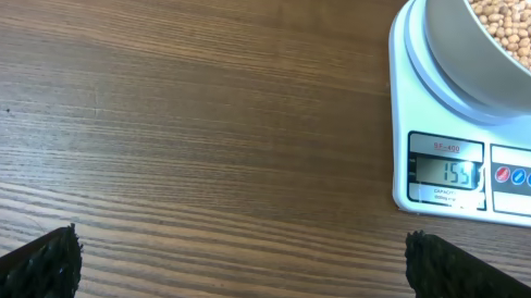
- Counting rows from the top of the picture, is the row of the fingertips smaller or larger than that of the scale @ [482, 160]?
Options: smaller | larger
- larger
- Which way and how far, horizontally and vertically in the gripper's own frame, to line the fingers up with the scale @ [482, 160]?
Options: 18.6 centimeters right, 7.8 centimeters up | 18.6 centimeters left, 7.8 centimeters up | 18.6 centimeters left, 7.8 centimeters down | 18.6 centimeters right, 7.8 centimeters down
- 18.6 centimeters right, 7.8 centimeters down
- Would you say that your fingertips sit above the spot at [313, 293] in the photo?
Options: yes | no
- yes
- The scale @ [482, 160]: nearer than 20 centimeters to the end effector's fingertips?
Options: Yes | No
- No
